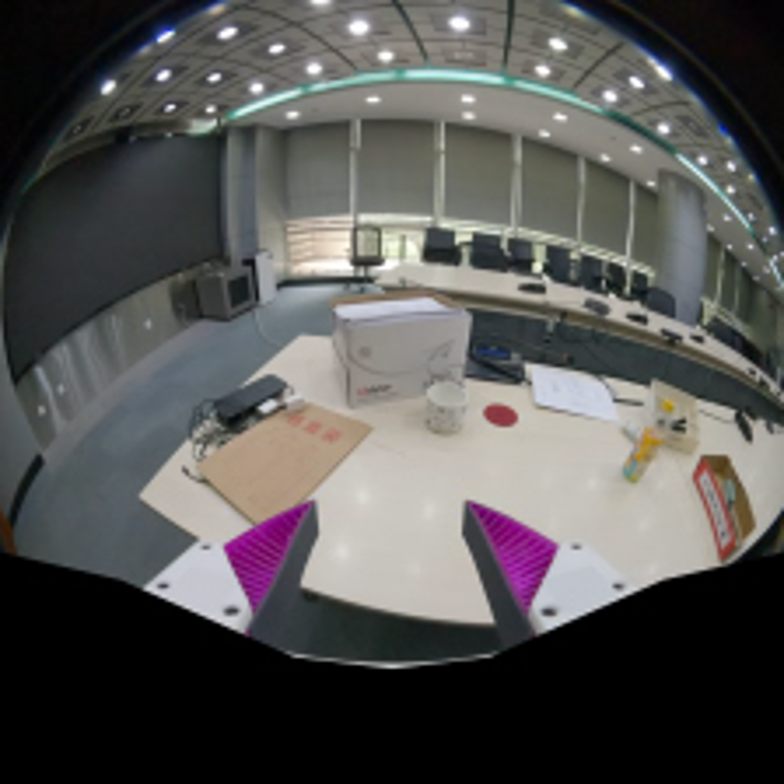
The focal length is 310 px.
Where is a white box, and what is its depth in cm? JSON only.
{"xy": [400, 344], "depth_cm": 69.2}
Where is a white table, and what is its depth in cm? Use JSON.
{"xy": [404, 502], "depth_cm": 51.9}
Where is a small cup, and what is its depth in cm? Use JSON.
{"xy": [446, 407], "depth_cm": 63.4}
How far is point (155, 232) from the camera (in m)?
2.237
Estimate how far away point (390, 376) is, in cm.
73.2
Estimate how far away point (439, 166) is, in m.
4.052
